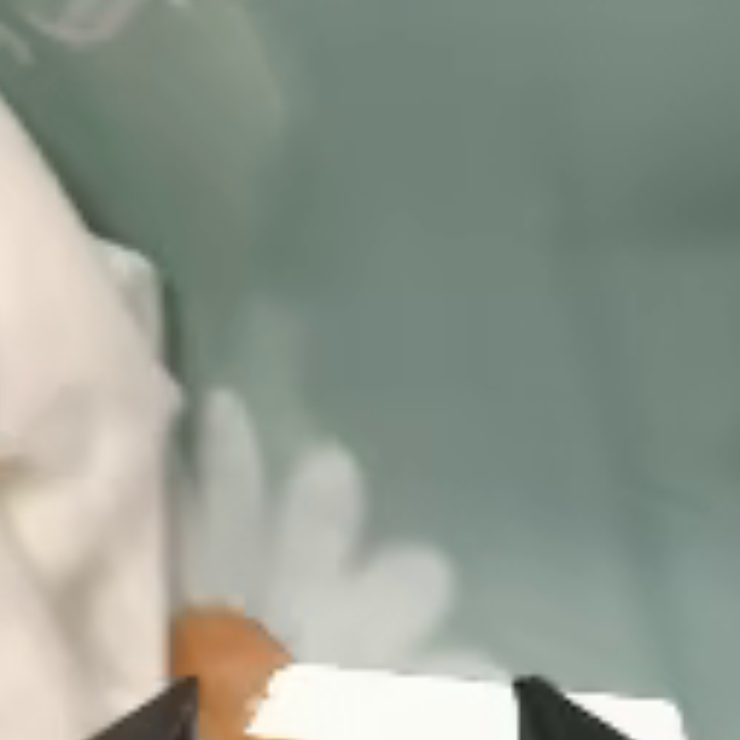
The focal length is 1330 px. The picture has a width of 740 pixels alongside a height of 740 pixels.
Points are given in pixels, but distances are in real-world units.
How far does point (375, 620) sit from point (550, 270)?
0.245ft

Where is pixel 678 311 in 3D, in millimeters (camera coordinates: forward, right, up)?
(175, 40, 8)

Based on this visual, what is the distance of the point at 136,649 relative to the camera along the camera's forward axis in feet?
0.82

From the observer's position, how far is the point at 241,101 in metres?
0.20

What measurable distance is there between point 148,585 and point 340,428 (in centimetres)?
5.8

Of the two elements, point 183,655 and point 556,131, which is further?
point 183,655

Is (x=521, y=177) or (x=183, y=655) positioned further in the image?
(x=183, y=655)

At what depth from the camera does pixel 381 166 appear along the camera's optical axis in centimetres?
19.5

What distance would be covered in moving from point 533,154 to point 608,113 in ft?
0.04

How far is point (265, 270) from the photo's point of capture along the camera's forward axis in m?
0.21

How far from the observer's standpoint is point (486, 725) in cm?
22.1

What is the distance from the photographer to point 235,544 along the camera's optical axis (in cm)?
24.2

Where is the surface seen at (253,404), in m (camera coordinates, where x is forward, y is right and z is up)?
(0.227, -0.020, -0.006)

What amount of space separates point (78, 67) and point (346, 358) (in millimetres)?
66

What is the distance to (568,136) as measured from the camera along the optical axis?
0.578 ft

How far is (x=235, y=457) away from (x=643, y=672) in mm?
80

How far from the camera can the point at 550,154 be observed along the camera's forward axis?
0.586 ft

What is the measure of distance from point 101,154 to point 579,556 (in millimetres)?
104

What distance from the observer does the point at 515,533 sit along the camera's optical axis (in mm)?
204

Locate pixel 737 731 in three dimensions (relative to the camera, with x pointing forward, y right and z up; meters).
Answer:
(0.191, 0.053, -0.052)
